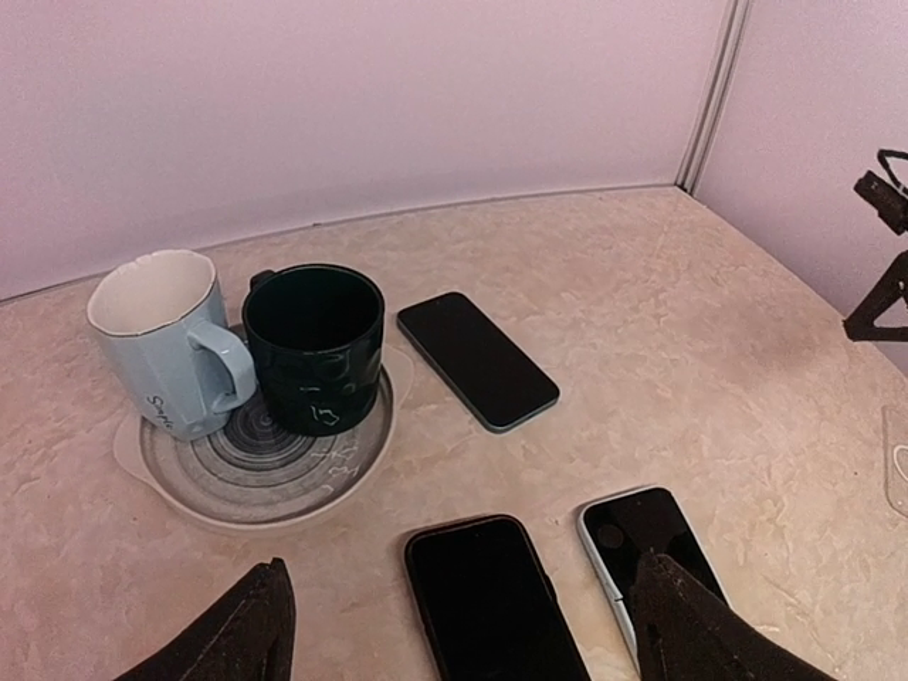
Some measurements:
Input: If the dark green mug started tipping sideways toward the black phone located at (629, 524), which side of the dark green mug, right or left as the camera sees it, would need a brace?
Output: right
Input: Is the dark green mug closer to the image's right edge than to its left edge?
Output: no
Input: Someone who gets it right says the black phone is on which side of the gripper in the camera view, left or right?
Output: right
